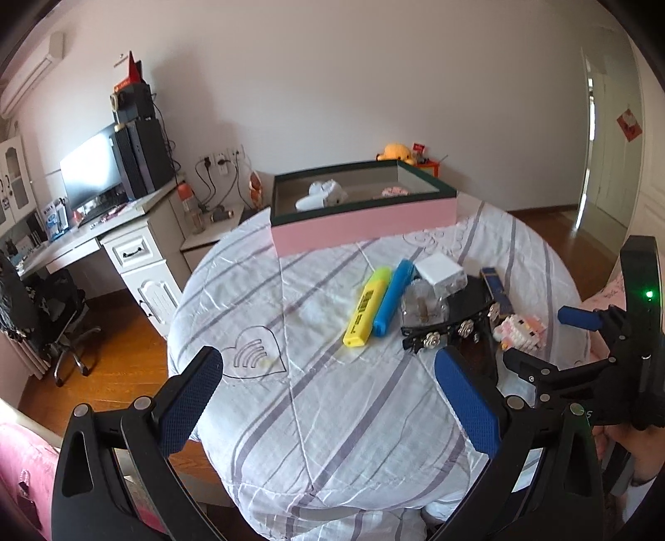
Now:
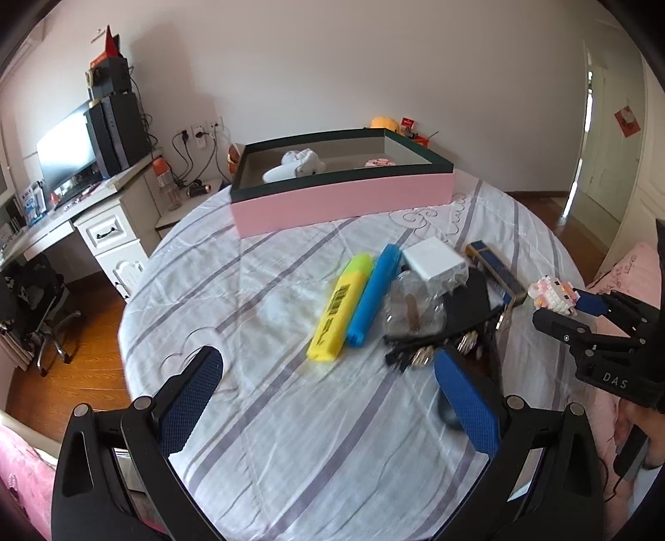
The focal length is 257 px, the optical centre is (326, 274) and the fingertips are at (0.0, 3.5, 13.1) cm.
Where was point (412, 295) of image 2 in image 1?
[422, 297]
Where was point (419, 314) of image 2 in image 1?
[427, 311]
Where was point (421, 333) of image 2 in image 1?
[430, 324]
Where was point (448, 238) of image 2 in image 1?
[452, 253]
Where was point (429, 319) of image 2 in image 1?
[436, 314]
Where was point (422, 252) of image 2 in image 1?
[429, 264]
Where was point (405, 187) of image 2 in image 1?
[416, 212]
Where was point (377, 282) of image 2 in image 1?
[395, 288]
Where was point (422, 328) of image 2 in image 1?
[431, 320]
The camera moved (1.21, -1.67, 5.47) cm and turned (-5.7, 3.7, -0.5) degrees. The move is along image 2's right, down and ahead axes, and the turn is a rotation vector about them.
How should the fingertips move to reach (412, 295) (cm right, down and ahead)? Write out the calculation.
In image 1: (422, 297)
Lens distortion: small
With the camera's turn undone = (422, 297) rotated by (5.7, -3.7, 0.5) degrees = (403, 272)
Shift in y = 272 − 295 = -23 px
Pixels from centre = 272 − 274 = -2 px
Depth = (focal length × move down − pixels from centre × move ahead) / shift = (257 × (-1.67) − (-2) × 5.47) / (-23) = (-429.19 − (-10.94)) / (-23) = -418.25 / (-23) = 18.2 cm
Right of the camera ≈ 6.3 cm
Down from the camera ≈ 1.6 cm
From the fingertips = (right, down, depth) − fingertips = (6.3, 1.6, 18.2) − (0.0, 3.5, 13.1) = (6.3, -1.9, 5.1) cm
Would closing now pinch that exact spot? no
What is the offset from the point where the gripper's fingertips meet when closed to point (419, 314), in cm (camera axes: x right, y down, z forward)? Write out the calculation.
In image 1: (427, 311)
Lens distortion: small
With the camera's turn undone = (427, 311) rotated by (5.7, -3.7, 0.5) degrees = (407, 285)
Shift in y = 285 − 314 = -29 px
Pixels from centre = 285 − 274 = 11 px
Depth = (focal length × move down − pixels from centre × move ahead) / shift = (257 × (-1.67) − 11 × 5.47) / (-29) = (-429.19 − 60.17) / (-29) = -489.36 / (-29) = 16.9 cm
Right of the camera ≈ 6.4 cm
Down from the camera ≈ 2.8 cm
From the fingertips = (right, down, depth) − fingertips = (6.4, 2.8, 16.9) − (0.0, 3.5, 13.1) = (6.4, -0.7, 3.8) cm
Would closing now pinch that exact spot? no
